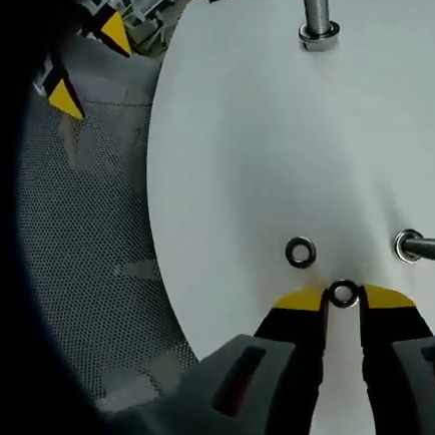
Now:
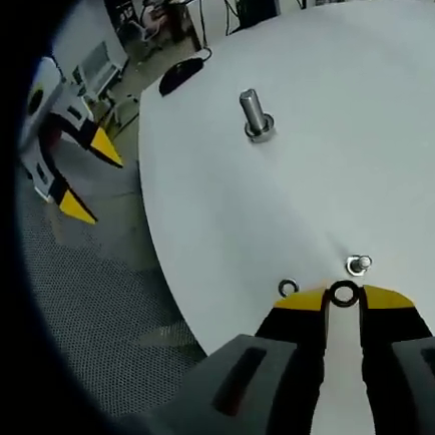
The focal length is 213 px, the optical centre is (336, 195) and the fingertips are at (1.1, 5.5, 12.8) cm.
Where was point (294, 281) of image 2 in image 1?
[309, 241]
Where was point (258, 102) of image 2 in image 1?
out of view
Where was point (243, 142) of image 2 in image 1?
[294, 48]
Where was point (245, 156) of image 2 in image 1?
[293, 64]
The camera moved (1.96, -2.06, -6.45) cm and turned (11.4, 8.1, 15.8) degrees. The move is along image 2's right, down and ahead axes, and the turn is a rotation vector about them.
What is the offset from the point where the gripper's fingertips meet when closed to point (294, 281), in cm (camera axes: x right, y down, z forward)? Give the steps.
Match in image 1: (309, 241)
Lens distortion: too large to triangulate
Estimated depth: about 18.4 cm
Right of the camera: about -3.9 cm
Down from the camera: about 8.1 cm
From the fingertips = (right, down, depth) - fingertips = (-3.9, 8.1, 18.4) - (1.1, 5.5, 12.8) = (-5.0, 2.6, 5.6) cm
Between the fingers? no
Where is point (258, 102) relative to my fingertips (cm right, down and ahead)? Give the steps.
Match in image 1: out of view, so can't triangulate
Estimated depth: about 19.8 cm
Right of the camera: about -8.2 cm
Down from the camera: about -9.8 cm
From the fingertips = (right, down, depth) - fingertips = (-8.2, -9.8, 19.8) - (1.1, 5.5, 12.8) = (-9.3, -15.3, 7.0) cm
Between the fingers? no
